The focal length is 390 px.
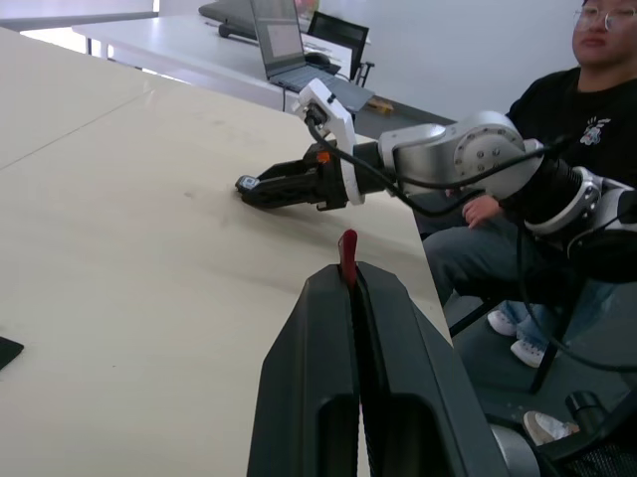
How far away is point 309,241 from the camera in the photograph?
37.2cm

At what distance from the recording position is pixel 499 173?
0.336 metres

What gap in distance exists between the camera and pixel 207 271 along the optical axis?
30.1cm

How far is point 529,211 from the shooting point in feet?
1.178

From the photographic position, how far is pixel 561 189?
34.2 centimetres

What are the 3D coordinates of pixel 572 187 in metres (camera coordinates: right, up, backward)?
(0.224, 0.045, -0.343)

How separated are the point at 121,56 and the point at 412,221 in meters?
0.851

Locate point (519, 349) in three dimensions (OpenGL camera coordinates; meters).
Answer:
(0.774, -0.429, -1.504)

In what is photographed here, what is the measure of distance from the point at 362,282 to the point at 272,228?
0.295 meters

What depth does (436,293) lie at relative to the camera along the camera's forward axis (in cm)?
36.6

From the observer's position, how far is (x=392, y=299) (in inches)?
3.05

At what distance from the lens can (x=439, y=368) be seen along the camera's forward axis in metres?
0.064

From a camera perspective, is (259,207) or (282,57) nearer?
(259,207)

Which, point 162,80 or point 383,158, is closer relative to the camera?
point 383,158

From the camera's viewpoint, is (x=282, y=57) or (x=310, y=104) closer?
(x=310, y=104)

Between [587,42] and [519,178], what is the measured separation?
2.688ft

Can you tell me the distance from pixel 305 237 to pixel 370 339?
310mm

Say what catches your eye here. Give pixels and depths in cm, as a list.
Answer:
- person (587,110): 92.5 cm
